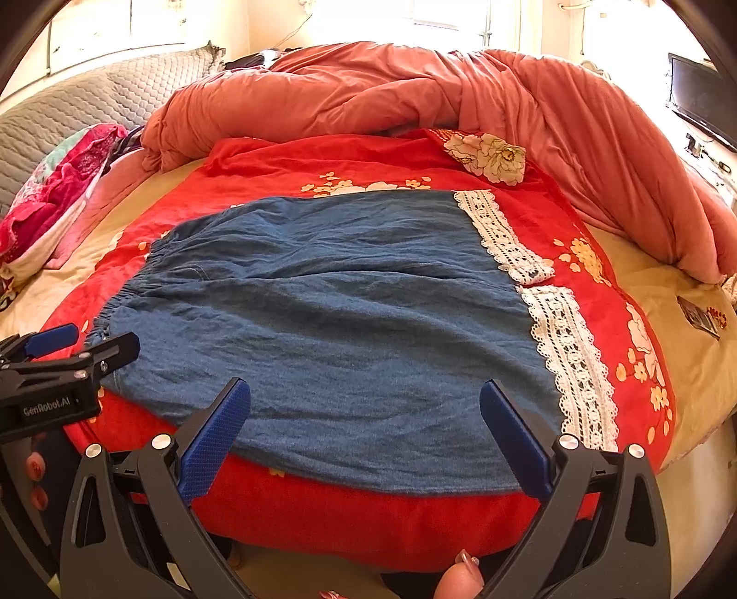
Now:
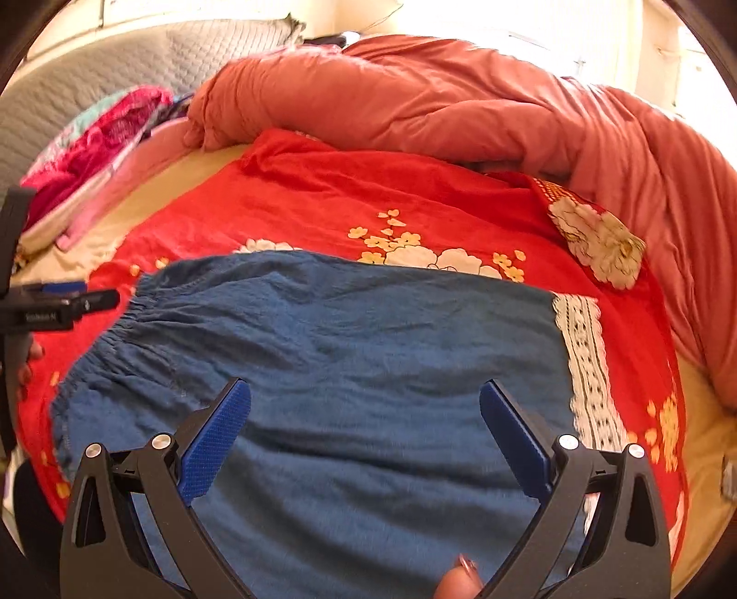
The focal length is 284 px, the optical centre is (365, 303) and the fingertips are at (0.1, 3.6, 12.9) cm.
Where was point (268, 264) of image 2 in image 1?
[253, 206]
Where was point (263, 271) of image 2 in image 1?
[250, 210]
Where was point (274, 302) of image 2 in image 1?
[262, 222]
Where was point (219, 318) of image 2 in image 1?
[229, 234]
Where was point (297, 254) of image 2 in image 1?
[271, 198]
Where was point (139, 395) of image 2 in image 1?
[173, 295]
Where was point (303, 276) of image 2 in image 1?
[278, 209]
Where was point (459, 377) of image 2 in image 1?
[391, 232]
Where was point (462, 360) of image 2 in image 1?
[391, 225]
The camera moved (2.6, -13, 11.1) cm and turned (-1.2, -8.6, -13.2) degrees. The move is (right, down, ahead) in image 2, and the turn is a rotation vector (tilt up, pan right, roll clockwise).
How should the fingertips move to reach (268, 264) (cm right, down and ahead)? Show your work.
In image 1: (253, 206)
Lens distortion: too large to triangulate
Depth by eye ≈ 25.3 cm
Right of the camera ≈ -9.1 cm
Down from the camera ≈ -3.7 cm
Offset = (right, down, depth) - fingertips = (-9.1, -3.7, 25.3) - (0.1, 3.6, 12.9) = (-9.2, -7.3, 12.4) cm
Would closing now pinch that exact spot? no
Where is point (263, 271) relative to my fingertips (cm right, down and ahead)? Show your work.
In image 1: (250, 210)
Lens distortion: too large to triangulate
Depth by eye ≈ 25.0 cm
Right of the camera ≈ -9.5 cm
Down from the camera ≈ -3.0 cm
Offset = (right, down, depth) - fingertips = (-9.5, -3.0, 25.0) - (0.1, 3.6, 12.9) = (-9.6, -6.6, 12.1) cm
Would closing now pinch that exact spot? no
